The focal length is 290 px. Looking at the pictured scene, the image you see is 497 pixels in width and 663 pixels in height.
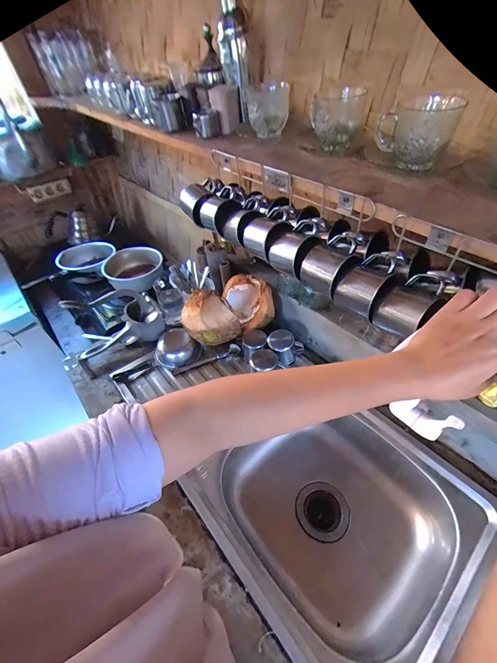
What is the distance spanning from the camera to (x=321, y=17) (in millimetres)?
507

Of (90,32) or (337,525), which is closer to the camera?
(337,525)

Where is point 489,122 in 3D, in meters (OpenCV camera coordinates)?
(0.341, -0.296, 0.408)

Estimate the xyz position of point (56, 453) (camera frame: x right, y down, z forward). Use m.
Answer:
(-0.142, 0.090, 0.212)

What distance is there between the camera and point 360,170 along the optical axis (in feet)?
1.41

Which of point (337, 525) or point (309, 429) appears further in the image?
point (309, 429)

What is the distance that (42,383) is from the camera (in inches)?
41.66

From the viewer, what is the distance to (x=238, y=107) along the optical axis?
62.2cm

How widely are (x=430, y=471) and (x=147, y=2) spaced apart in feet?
4.56

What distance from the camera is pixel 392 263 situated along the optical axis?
0.37m

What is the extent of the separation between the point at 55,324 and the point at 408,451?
1.17 meters

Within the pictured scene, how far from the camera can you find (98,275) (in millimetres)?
973

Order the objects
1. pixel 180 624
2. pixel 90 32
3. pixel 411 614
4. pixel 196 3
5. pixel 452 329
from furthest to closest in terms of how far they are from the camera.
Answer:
pixel 90 32
pixel 196 3
pixel 411 614
pixel 452 329
pixel 180 624

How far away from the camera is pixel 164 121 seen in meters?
0.67

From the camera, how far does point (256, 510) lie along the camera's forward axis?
0.60 meters

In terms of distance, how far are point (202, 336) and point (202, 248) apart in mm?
324

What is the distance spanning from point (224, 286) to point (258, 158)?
1.292 feet

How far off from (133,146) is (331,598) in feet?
4.97

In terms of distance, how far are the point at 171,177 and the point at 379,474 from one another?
1.20 meters

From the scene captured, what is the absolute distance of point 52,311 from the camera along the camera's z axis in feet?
3.48

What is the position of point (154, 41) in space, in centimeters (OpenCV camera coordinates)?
(-26.9, -82.8, 82.3)

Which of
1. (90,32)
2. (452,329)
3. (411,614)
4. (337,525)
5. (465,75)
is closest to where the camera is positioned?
(452,329)

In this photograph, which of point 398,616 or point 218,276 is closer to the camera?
point 398,616
